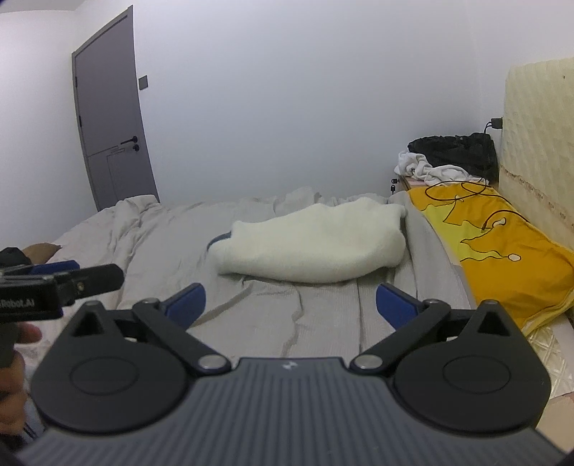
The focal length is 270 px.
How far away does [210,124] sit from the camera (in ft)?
4.794

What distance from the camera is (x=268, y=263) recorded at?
21.15 inches

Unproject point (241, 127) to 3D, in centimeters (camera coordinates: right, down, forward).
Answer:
(-29.6, -55.7, 141.3)

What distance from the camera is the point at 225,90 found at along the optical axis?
1347 mm

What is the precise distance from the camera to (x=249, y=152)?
1461mm

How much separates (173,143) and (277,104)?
30.52 inches

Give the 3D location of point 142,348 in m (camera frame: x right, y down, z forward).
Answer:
(-0.039, 0.031, 0.056)

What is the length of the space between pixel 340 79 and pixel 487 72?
2.467 ft

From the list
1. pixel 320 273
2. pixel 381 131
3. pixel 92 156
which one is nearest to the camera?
pixel 320 273

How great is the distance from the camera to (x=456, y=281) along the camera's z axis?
1.062 ft

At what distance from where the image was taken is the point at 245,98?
4.377 feet

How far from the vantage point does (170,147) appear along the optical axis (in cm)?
162.2

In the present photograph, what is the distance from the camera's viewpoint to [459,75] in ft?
3.104

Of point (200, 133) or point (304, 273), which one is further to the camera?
point (200, 133)

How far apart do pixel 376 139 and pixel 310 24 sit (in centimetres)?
68.1

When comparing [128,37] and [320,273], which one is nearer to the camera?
[320,273]

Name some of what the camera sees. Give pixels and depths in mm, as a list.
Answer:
- yellow-orange pillow (502, 251): 398 mm
- grey door (108, 118): 1692 mm
- garment (316, 244): 544 mm

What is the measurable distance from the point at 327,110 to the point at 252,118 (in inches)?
16.46
